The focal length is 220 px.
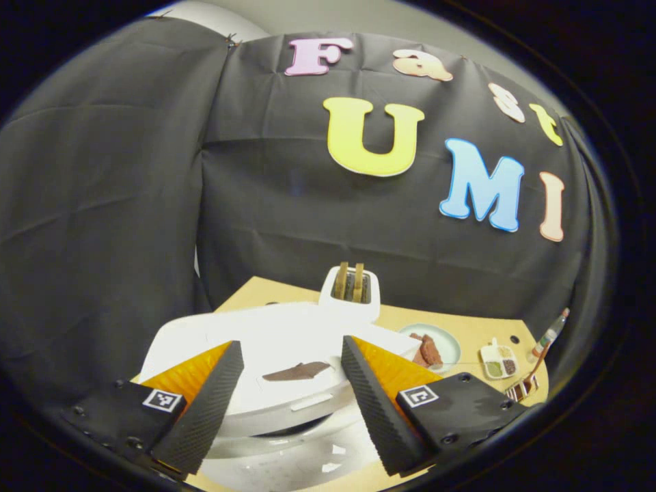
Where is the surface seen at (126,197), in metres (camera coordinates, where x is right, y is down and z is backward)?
(-0.685, -0.203, -0.495)

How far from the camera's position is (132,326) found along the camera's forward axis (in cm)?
57.1

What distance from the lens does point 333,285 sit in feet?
1.737

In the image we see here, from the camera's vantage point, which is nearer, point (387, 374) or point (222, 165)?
point (387, 374)

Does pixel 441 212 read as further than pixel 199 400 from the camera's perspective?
Yes

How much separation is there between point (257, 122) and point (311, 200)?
44.4 cm

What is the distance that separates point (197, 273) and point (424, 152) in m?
1.197

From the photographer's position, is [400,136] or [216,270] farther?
[216,270]

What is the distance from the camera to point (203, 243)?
3.034ft

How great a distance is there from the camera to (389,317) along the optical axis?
27.42 inches

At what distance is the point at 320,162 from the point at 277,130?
0.239m

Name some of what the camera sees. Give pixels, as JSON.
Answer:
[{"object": "rice cooker", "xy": [265, 382]}]

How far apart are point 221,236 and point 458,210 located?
970 mm

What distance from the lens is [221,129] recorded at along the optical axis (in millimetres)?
758

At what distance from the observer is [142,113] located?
42.0cm

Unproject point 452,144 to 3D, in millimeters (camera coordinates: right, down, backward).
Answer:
(458, -394, -600)

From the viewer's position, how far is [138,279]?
60.7cm

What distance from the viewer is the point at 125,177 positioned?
46.8 cm
